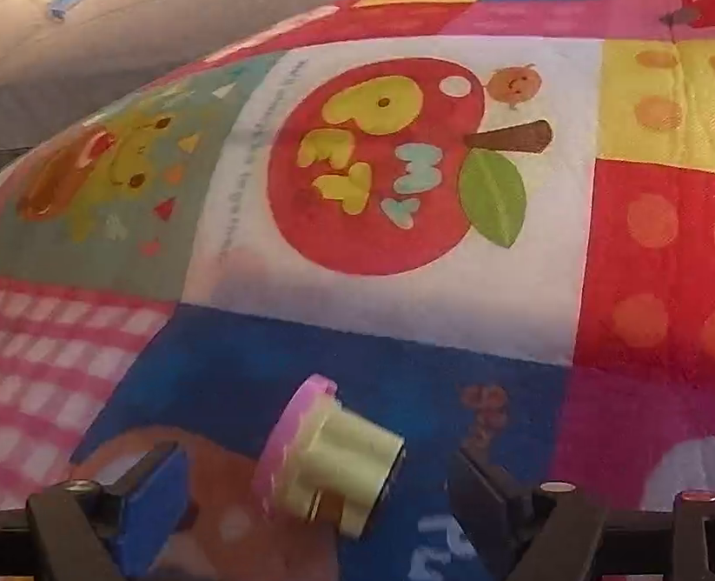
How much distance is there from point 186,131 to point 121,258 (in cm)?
8.7

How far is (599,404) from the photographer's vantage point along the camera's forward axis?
24.9 cm

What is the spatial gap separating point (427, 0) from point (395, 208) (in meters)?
0.23

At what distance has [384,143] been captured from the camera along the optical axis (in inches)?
12.43

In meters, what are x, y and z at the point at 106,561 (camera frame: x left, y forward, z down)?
(0.030, 0.069, 0.033)

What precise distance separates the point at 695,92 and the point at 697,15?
0.09 meters

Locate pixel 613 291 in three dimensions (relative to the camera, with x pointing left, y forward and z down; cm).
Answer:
(-11.1, 26.5, 0.0)

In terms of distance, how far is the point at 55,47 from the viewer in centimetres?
91.5

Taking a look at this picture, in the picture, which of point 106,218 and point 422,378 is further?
point 106,218

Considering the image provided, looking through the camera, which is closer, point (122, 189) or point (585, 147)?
point (585, 147)

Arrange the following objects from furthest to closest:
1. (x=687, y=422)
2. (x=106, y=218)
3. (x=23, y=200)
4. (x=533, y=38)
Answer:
(x=23, y=200)
(x=106, y=218)
(x=533, y=38)
(x=687, y=422)

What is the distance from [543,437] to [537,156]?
0.13 m

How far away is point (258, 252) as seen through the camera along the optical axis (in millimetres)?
324

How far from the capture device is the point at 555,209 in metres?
0.28

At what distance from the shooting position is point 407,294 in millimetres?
294

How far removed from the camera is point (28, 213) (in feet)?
1.34

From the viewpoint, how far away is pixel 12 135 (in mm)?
930

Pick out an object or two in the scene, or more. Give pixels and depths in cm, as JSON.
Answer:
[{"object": "patchwork play mat", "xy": [698, 254], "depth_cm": 25.5}, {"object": "pink-and-yellow jar", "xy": [329, 469], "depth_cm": 20.6}]
